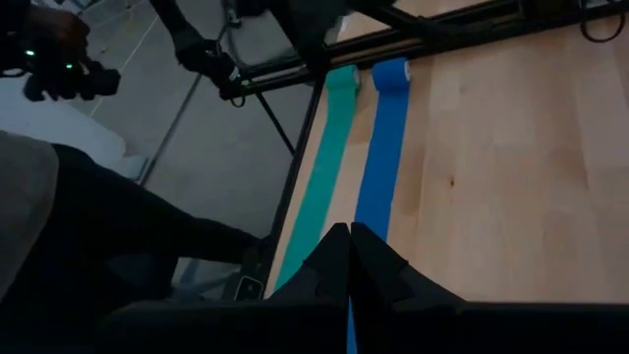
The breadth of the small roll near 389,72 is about 0.059 metres.
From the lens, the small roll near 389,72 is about 0.515 metres away.
